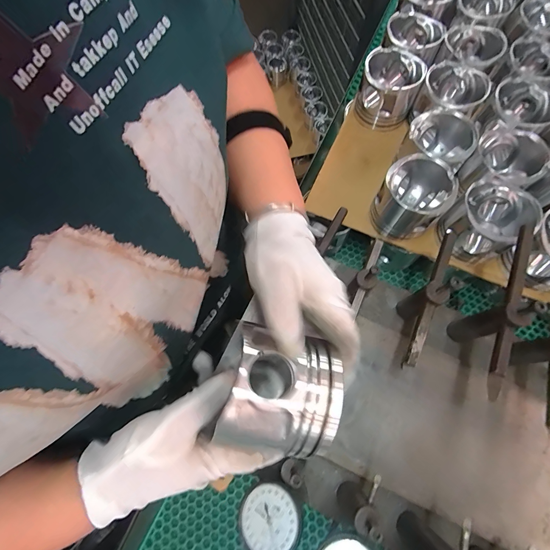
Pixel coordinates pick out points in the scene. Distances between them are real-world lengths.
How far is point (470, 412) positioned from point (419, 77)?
457 millimetres

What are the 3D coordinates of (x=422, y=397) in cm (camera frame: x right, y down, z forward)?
(15.4, 12.8, 31.1)

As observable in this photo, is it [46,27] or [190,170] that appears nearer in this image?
[46,27]

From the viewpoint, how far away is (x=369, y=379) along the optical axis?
316 millimetres

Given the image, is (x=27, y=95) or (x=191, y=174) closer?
(x=27, y=95)

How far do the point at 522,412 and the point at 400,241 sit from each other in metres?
0.231

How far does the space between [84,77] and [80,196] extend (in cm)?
5.1

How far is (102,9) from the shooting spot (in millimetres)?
129

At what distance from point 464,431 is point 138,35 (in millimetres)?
405

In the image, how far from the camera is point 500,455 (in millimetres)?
292

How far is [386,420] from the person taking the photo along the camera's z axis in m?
0.301

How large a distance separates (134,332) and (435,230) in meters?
0.398

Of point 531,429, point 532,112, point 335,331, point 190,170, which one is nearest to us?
point 190,170

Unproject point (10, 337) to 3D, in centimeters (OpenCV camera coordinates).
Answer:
(-11.3, 2.7, 12.8)

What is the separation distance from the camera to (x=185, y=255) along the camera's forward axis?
0.600 feet

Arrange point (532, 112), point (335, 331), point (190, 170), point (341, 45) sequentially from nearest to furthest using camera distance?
1. point (190, 170)
2. point (335, 331)
3. point (532, 112)
4. point (341, 45)

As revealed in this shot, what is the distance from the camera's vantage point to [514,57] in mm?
439

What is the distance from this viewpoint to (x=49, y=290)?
138mm

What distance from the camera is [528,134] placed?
38.9 centimetres

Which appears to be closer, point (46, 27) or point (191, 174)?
point (46, 27)

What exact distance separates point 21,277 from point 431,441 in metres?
0.352

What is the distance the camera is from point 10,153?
0.410 ft

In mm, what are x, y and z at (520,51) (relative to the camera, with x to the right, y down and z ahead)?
(360, -329, 439)
